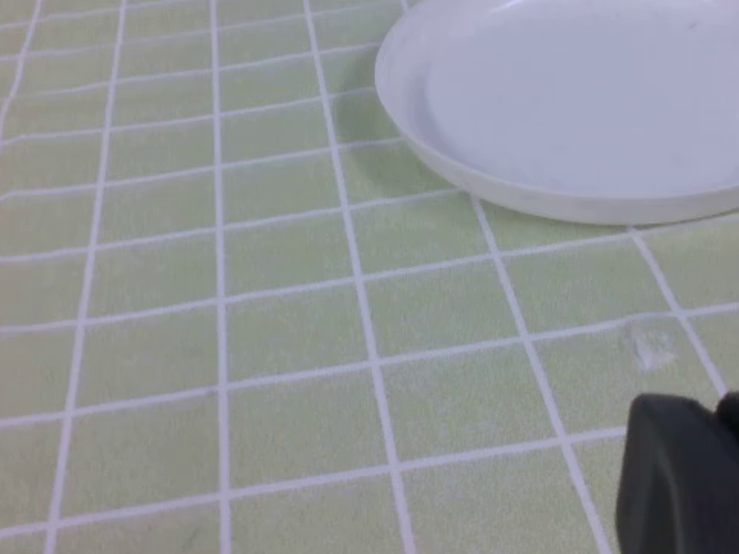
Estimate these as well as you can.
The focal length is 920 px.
(1) Distance of the spot at pixel (x=338, y=91) from the lens? (Unit: inches)
Solution: 16.1 in, roughly.
(2) For this image, determine the depth of the spot at pixel (x=308, y=279). (Unit: inches)
Solution: Estimated at 12.7 in.
(3) Measured from the camera, is the spot at pixel (x=211, y=118) farther than the spot at pixel (x=77, y=386)? Write 1 for yes and 0 for no.
Solution: 1
(4) What's the depth to the spot at pixel (x=574, y=299)? (Unit: inches)
Solution: Looks like 11.9 in.
(5) Estimate the camera's range to the spot at pixel (x=331, y=309). (Unit: inches)
Solution: Around 12.2 in.
